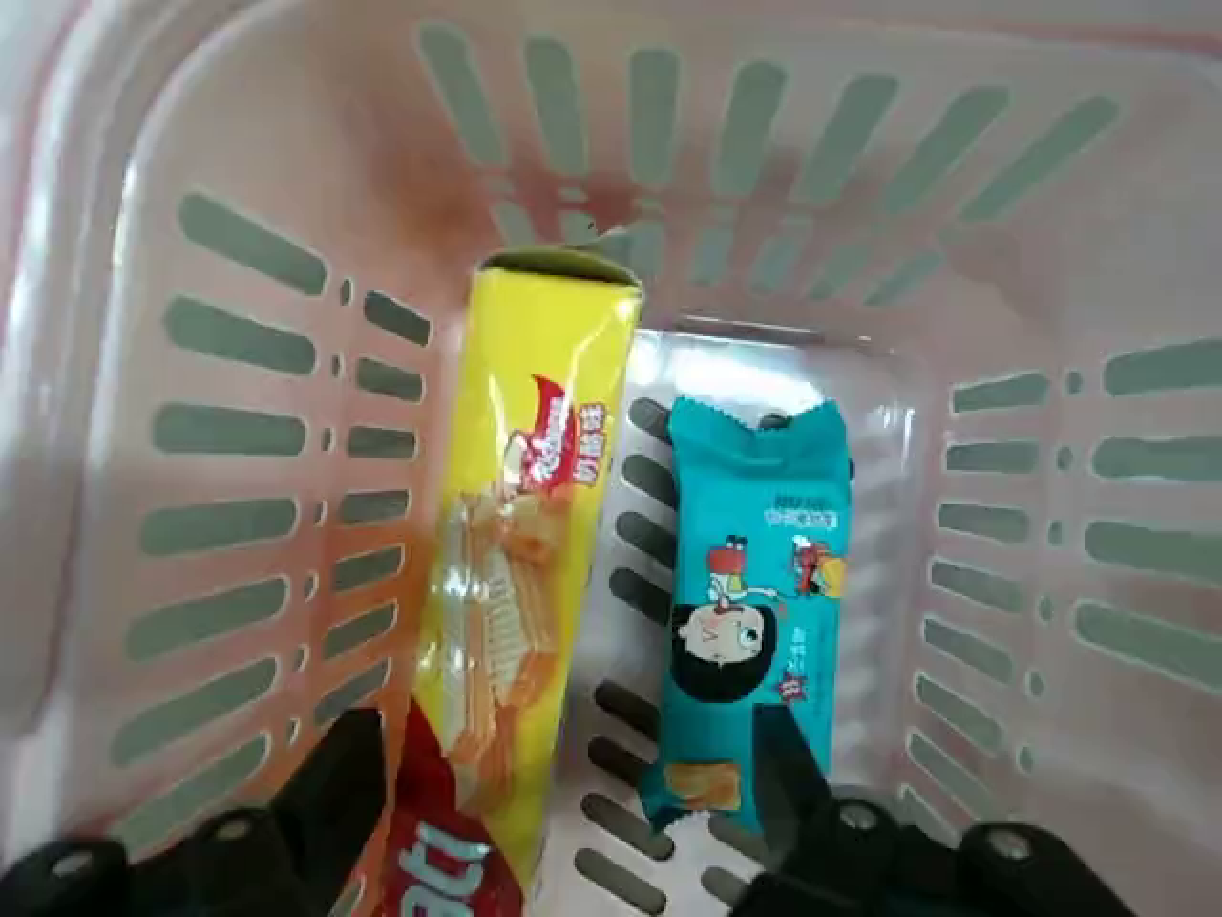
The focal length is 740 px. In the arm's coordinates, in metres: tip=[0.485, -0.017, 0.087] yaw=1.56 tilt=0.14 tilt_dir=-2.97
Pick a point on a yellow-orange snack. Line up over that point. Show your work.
Yellow-orange snack: pixel (554, 310)
Spot straight below the gripper: (573, 721)
Error right in the image ≈ -0.002 m
Error up in the image ≈ 0.084 m
Image right, in the arm's axes = (cos(yaw), sin(yaw)) = (cos(1.56), sin(1.56)) = (0.011, 1.000)
Image up, in the arm's axes = (-sin(yaw), cos(yaw)) = (-1.000, 0.011)
Move = error right × image right + error up × image up = -0.002 × (0.011, 1.000) + 0.084 × (-1.000, 0.011) = (-0.084, -0.001) m
New position = tip + move = (0.485, -0.017) + (-0.084, -0.001) = (0.401, -0.018) m
Length of the move = √((-0.084)² + (-0.001)²) = 0.084 m
Lined up already (within 0.02 m)? 0.084 ≥ 0.02, so no
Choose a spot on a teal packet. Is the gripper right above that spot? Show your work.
Teal packet: pixel (766, 505)
Spot straight below the gripper: (573, 721)
Error right in the image ≈ 0.049 m
Error up in the image ≈ 0.044 m
Image right, in the arm's axes = (cos(yaw), sin(yaw)) = (cos(1.56), sin(1.56)) = (0.011, 1.000)
Image up, in the arm's axes = (-sin(yaw), cos(yaw)) = (-1.000, 0.011)
Move = error right × image right + error up × image up = 0.049 × (0.011, 1.000) + 0.044 × (-1.000, 0.011) = (-0.043, 0.049) m
New position = tip + move = (0.485, -0.017) + (-0.043, 0.049) = (0.442, 0.032) m
Length of the move = √((-0.043)² + 0.049²) = 0.065 m
Lined up (within 0.02 m)? 0.065 ≥ 0.02, so no
